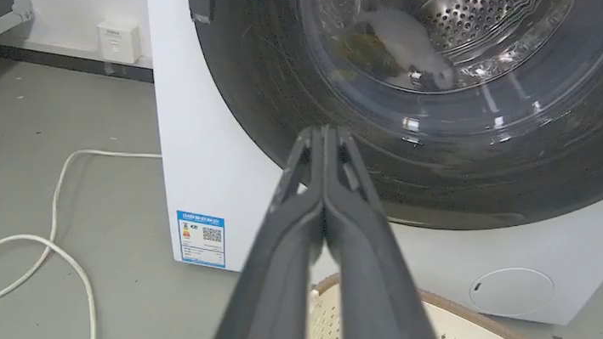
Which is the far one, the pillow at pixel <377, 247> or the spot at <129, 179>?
I don't see a pillow.
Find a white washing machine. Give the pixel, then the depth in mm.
<167, 70>, 458 mm
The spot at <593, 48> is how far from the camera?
377 mm or so.
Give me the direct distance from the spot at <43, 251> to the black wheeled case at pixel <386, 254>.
I can't answer that: there isn't a black wheeled case in the photo.
